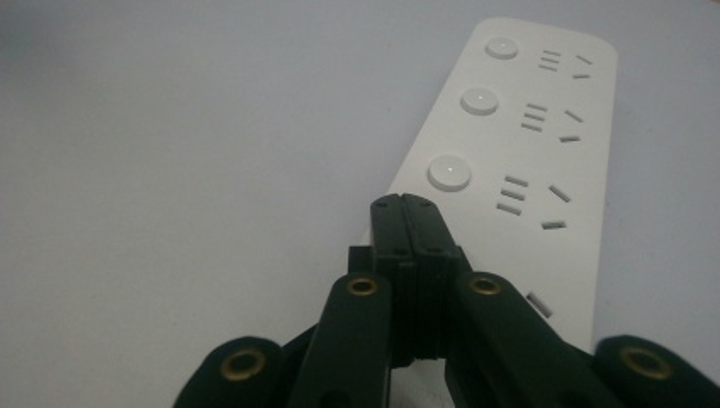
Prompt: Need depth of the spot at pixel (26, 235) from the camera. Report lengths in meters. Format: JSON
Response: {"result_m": 0.15}

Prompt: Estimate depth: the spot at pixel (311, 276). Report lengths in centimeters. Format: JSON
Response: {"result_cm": 14}

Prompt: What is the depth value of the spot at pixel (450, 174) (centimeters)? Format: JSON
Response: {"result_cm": 13}

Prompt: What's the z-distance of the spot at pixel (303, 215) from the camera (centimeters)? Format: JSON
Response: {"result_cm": 16}

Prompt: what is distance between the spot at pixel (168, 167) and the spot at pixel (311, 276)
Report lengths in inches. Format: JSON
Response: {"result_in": 4}

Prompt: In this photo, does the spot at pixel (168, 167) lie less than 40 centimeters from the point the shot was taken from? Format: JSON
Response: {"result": true}

